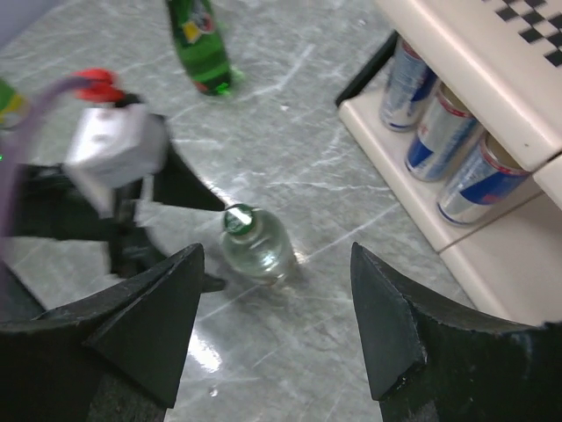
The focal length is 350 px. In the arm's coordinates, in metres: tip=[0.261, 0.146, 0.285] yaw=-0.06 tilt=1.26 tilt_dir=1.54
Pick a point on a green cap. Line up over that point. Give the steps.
Green cap: at (239, 220)
Where the gripper would land: (311, 311)
Error right in the picture ≈ -0.045 m
Error up in the picture ≈ 0.054 m
Picture right, in the arm's axes = (cos(yaw), sin(yaw)) = (cos(-0.06), sin(-0.06)) = (0.998, -0.060)
Picture up, in the arm's axes = (-sin(yaw), cos(yaw)) = (0.060, 0.998)
Move = error right · picture right + error up · picture up = -0.045 · (0.998, -0.060) + 0.054 · (0.060, 0.998) = (-0.042, 0.057) m
Goal = tip + move = (0.261, 0.146) + (-0.042, 0.057) = (0.219, 0.203) m
Distance to move = √((-0.042)² + 0.057²) = 0.071 m
Lined up to begin with (within 0.02 m)? 0.071 ≥ 0.02, so no
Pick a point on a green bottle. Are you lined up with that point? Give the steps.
Green bottle: at (198, 41)
Where the gripper would land: (311, 311)
Error right in the picture ≈ -0.131 m
Error up in the picture ≈ 0.323 m
Picture right, in the arm's axes = (cos(yaw), sin(yaw)) = (cos(-0.06), sin(-0.06)) = (0.998, -0.060)
Picture up, in the arm's axes = (-sin(yaw), cos(yaw)) = (0.060, 0.998)
Move = error right · picture right + error up · picture up = -0.131 · (0.998, -0.060) + 0.323 · (0.060, 0.998) = (-0.111, 0.330) m
Goal = tip + move = (0.261, 0.146) + (-0.111, 0.330) = (0.150, 0.476) m
Distance to move = √((-0.111)² + 0.330²) = 0.348 m
Lined up (within 0.02 m)? 0.348 ≥ 0.02, so no
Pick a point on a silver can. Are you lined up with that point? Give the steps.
Silver can: at (410, 83)
Where the gripper would land: (311, 311)
Error right in the picture ≈ 0.118 m
Error up in the picture ≈ 0.222 m
Picture right, in the arm's axes = (cos(yaw), sin(yaw)) = (cos(-0.06), sin(-0.06)) = (0.998, -0.060)
Picture up, in the arm's axes = (-sin(yaw), cos(yaw)) = (0.060, 0.998)
Move = error right · picture right + error up · picture up = 0.118 · (0.998, -0.060) + 0.222 · (0.060, 0.998) = (0.131, 0.214) m
Goal = tip + move = (0.261, 0.146) + (0.131, 0.214) = (0.392, 0.360) m
Distance to move = √(0.131² + 0.214²) = 0.251 m
Lined up (within 0.02 m)? 0.251 ≥ 0.02, so no
